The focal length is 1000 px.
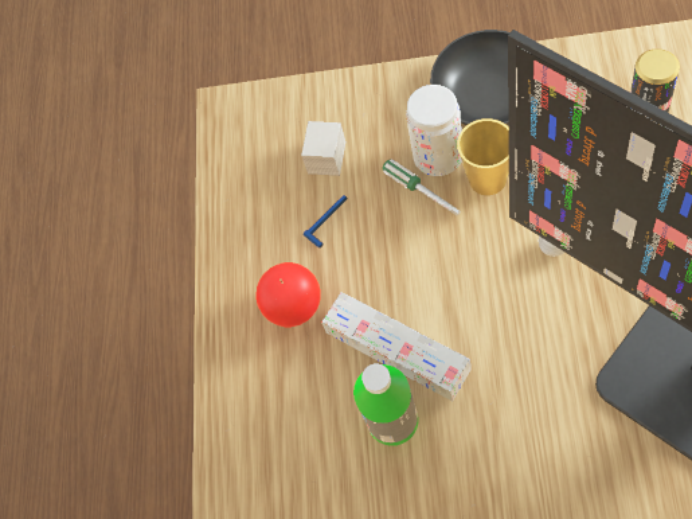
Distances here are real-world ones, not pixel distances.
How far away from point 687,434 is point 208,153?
2.446ft

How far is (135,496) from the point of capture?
1.94 metres

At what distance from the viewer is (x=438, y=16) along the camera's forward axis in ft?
7.60

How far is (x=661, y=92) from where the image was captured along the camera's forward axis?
1246 mm

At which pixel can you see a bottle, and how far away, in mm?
[386,404], 1105 mm

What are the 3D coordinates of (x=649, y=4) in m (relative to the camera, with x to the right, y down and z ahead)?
(0.683, -0.572, 2.244)

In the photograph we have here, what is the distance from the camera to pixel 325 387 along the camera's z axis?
126.7cm

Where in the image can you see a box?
(397, 346)

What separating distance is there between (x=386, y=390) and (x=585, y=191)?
303mm

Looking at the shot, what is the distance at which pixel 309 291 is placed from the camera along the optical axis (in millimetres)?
1258

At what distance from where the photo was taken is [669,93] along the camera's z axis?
1.26 m

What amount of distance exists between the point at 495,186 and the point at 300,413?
39.0cm

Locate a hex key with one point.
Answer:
(321, 221)

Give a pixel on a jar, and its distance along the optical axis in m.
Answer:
(434, 129), 1.263 m

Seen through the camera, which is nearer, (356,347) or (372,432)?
(372,432)

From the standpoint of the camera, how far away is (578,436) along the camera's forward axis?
1.20 m

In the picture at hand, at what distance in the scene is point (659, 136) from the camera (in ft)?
2.74

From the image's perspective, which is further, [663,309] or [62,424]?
[62,424]

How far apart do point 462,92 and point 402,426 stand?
1.672ft

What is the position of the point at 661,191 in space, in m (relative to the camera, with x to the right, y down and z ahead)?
(0.284, -0.061, 0.901)

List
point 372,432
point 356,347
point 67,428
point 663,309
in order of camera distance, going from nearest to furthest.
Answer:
point 663,309, point 372,432, point 356,347, point 67,428
